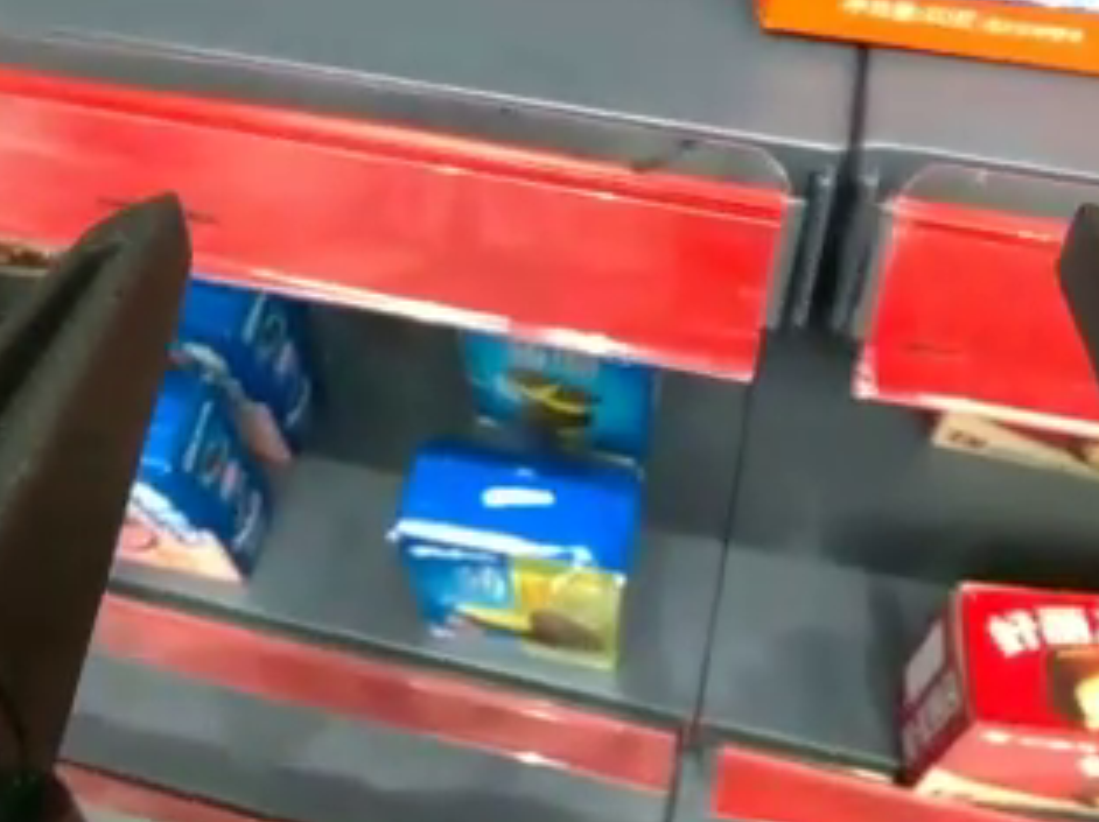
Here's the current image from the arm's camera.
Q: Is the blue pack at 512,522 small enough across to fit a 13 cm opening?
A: Yes
